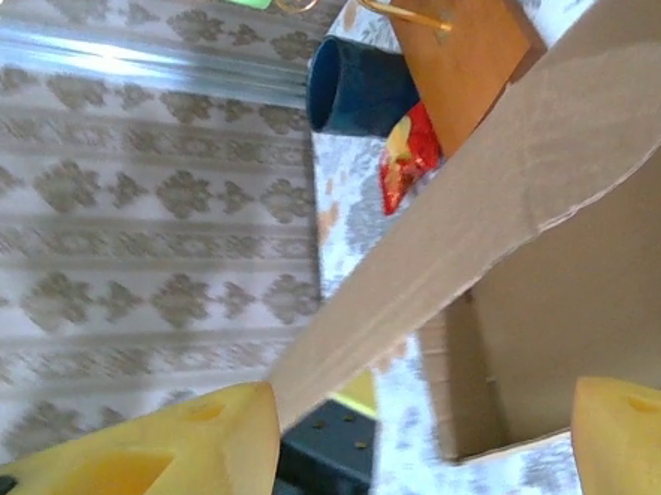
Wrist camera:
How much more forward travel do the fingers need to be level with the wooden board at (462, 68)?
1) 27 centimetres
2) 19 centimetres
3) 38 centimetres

3

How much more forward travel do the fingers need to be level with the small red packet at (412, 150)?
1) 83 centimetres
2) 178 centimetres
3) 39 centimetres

3

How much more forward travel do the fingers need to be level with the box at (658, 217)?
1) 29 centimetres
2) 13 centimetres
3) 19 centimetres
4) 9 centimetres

3

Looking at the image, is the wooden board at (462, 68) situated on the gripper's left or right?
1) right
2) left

1

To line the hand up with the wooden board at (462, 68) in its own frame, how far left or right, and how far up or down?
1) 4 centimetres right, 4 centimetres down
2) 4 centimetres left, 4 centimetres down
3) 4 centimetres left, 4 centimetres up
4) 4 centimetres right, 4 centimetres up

1

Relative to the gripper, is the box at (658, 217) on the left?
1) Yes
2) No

2

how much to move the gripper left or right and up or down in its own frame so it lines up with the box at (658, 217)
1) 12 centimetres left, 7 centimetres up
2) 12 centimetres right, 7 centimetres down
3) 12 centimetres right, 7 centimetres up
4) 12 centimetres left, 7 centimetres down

2

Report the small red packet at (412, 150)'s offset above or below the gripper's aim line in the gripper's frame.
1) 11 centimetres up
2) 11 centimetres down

2

